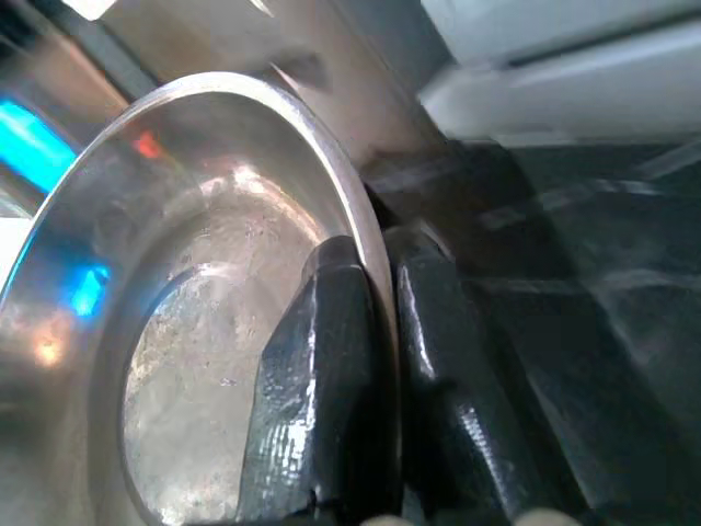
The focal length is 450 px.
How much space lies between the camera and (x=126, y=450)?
0.164 m

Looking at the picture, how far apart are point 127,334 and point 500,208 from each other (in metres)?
0.238

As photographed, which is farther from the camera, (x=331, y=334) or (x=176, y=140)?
(x=176, y=140)

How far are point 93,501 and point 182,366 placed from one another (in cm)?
5.8

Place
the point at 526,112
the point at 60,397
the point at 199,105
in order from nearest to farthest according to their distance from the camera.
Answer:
the point at 199,105 → the point at 60,397 → the point at 526,112

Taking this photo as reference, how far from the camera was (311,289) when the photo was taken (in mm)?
69

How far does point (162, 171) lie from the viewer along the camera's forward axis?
16.3cm

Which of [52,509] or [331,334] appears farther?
[52,509]

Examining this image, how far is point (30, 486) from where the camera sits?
0.157m

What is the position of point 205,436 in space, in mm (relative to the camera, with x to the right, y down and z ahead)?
(-46, 58, 141)

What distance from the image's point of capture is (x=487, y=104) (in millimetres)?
357

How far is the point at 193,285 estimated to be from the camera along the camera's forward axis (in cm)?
16.8

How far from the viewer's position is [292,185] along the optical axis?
135mm

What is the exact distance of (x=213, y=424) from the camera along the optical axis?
141 mm

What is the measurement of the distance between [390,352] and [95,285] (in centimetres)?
15.9

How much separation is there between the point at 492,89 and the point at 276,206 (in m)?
0.265

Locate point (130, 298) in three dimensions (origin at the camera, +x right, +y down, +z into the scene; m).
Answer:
(-0.090, 0.017, 0.181)

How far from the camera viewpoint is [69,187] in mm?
167

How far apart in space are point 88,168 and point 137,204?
0.83 inches

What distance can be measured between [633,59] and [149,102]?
247 millimetres

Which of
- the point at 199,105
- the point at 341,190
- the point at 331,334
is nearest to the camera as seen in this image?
the point at 331,334

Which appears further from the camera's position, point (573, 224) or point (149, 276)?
point (573, 224)

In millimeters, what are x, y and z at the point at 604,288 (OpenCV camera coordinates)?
(117, 14, 198)
